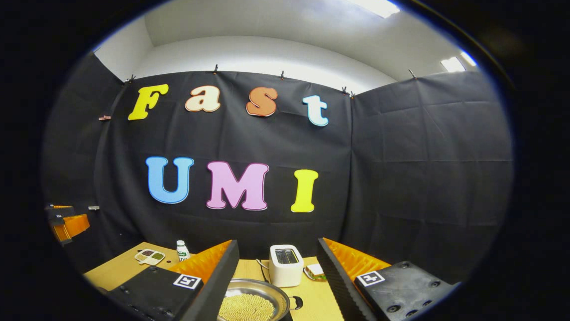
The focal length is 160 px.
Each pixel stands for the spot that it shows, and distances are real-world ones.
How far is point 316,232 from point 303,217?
17.8 cm

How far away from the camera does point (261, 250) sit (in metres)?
0.903

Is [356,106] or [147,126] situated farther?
[356,106]

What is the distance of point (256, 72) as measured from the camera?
4.312 ft

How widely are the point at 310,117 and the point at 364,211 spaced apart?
0.941 m

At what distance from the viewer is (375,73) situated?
7.204ft

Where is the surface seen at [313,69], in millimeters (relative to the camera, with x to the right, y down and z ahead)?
(365, -1281, 1662)

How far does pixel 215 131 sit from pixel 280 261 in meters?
0.947

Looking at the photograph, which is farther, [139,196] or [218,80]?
[218,80]

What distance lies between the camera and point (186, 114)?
925 millimetres

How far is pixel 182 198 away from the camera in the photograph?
0.821 metres

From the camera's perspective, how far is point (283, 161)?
1.096 m

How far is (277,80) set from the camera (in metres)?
1.303

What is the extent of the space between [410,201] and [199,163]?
55.50 inches

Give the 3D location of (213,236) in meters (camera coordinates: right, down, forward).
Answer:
(-0.449, 0.543, 0.840)

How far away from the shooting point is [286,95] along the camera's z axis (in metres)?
1.265

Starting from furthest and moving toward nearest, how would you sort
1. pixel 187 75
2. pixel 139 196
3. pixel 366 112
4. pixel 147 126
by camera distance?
pixel 366 112 > pixel 187 75 > pixel 147 126 > pixel 139 196
